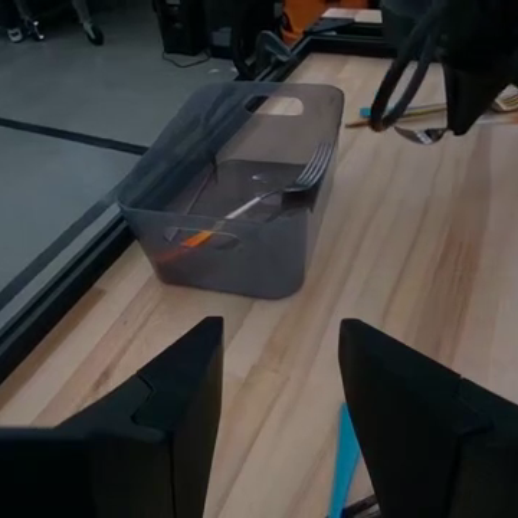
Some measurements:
sideways + vertical offset from gripper axis to the blue handle seen at (343, 459)
Reply in plain English.
Move 4.3 centimeters right and 13.7 centimeters down to align with the blue handle seen at (343, 459).
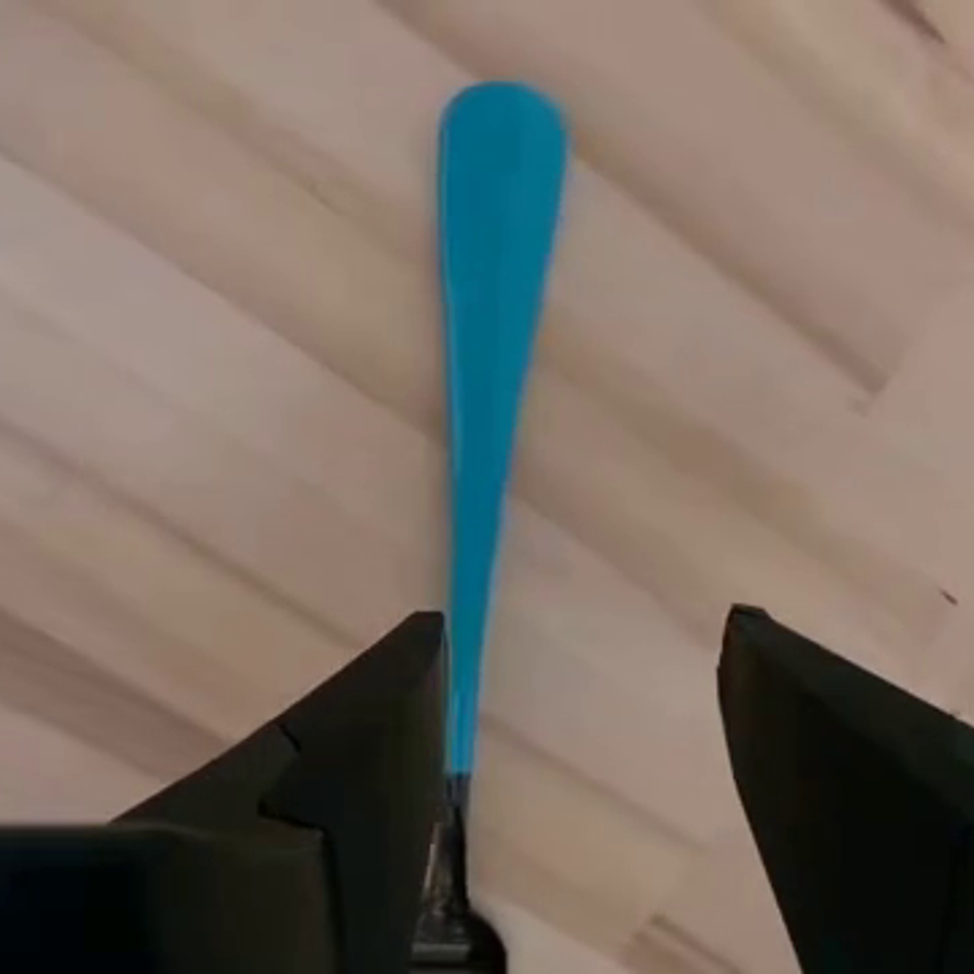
sideways + vertical offset from gripper axis to the blue handle seen at (482, 353)
Reply in plain English.
Move 1.5 centimeters left and 2.6 centimeters up to align with the blue handle seen at (482, 353).
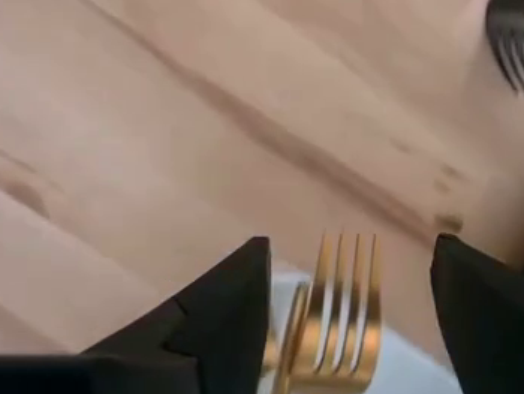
sideways + vertical offset from gripper axis to the all-gold fork seen at (337, 303)
Reply in plain English.
Move 0.2 centimeters left and 4.0 centimeters down to align with the all-gold fork seen at (337, 303).
